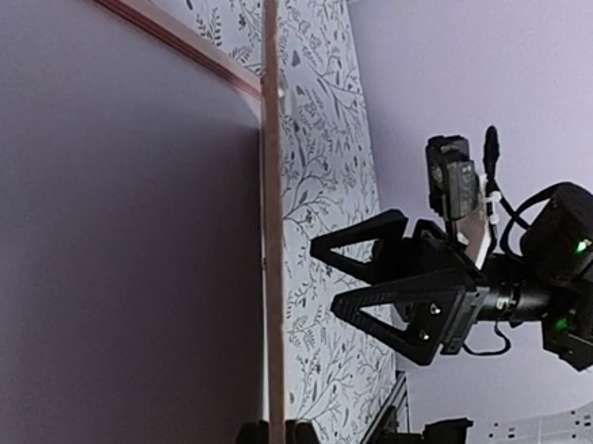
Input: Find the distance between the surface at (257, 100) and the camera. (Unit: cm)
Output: 41cm
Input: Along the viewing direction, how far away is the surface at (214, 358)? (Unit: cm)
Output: 31cm
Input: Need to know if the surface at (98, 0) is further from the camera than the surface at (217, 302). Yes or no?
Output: No
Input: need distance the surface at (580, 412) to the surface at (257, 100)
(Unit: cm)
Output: 54cm
